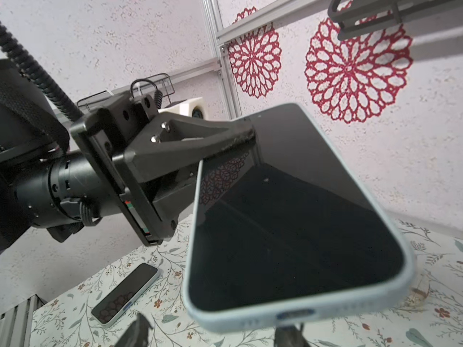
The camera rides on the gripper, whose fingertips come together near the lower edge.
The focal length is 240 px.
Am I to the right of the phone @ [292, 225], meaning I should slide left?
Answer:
No
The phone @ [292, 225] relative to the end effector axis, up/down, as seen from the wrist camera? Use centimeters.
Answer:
Up by 4.1 centimetres
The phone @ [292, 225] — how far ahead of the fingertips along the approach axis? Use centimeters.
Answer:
About 1.1 centimetres
